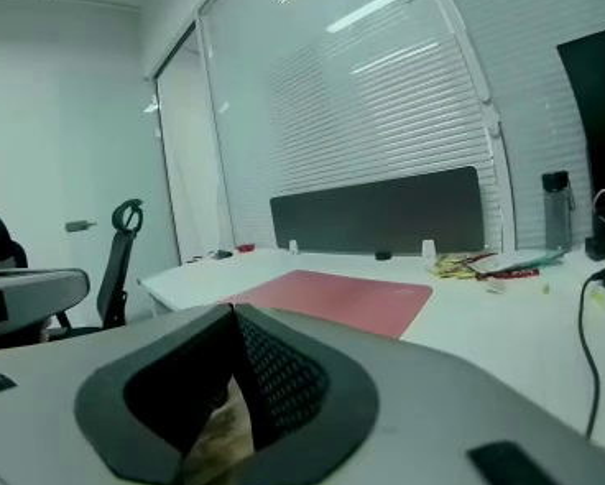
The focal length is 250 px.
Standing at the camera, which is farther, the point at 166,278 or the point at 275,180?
the point at 275,180

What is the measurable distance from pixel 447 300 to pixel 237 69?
1.32 metres

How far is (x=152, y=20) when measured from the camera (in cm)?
139.4

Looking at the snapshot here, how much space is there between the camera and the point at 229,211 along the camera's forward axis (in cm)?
137.6

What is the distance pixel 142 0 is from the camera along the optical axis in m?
1.39

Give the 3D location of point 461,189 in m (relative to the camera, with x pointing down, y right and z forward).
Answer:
(-0.125, 0.449, 0.662)

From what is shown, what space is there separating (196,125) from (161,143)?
0.46 metres

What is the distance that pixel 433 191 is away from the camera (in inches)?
27.98

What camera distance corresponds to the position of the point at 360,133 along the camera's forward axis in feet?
2.70

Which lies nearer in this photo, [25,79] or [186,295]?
[186,295]

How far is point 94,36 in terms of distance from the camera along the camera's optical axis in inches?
46.70

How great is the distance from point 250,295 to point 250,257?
0.44 metres

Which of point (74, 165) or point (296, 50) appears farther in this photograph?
point (74, 165)

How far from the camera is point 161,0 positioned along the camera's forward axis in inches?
49.05

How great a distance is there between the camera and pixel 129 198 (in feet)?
5.38

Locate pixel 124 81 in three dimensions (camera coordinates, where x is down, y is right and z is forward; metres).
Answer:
(-1.360, -1.513, 1.474)

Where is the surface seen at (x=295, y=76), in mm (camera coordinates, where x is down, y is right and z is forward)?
(-688, -2, 899)

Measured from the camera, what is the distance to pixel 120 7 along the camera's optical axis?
1293 mm

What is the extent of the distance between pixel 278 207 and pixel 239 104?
604mm

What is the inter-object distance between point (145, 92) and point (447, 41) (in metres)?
2.27

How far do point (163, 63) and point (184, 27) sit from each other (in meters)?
0.51
